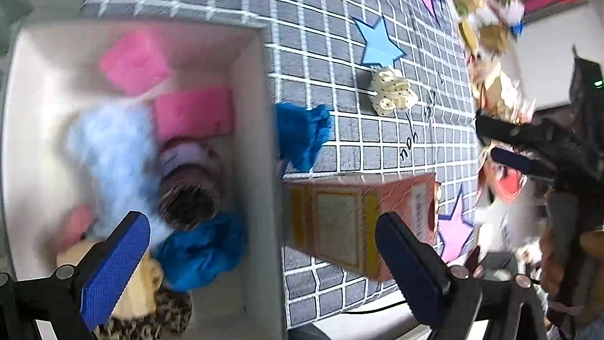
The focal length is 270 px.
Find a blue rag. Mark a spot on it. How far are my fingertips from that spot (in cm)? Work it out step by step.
Where the fingertips would meet: pixel (262, 206), depth ≈ 13.1 cm
Blue rag: pixel (304, 132), depth ≈ 28.1 cm
Ahead = object depth − fingertip depth = 28.1 − 13.1 = 15.0 cm
Right of the fingertips ≈ 4.4 cm
Down from the fingertips ≈ -3.9 cm
Distance = √(ahead² + right² + down²) = √(15.0² + 4.4² + (-3.9)²) = 16.1 cm
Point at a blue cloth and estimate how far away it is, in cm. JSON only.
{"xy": [203, 246], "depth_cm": 23.1}
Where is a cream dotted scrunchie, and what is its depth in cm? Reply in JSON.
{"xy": [390, 92], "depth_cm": 37.3}
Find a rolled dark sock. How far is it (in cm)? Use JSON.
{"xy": [188, 193], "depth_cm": 21.0}
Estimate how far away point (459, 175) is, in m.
0.538
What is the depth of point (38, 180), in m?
0.198
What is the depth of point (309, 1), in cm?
38.3
